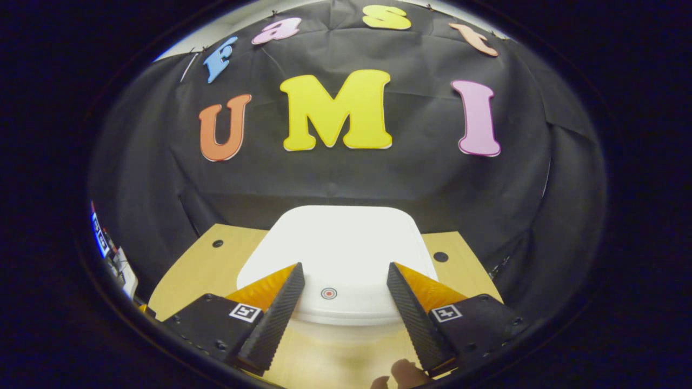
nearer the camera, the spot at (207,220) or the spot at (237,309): spot at (237,309)
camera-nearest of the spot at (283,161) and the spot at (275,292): spot at (275,292)
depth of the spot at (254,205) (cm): 64.3
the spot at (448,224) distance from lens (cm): 60.6
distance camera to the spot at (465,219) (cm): 57.6
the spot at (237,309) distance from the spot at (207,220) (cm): 98.4
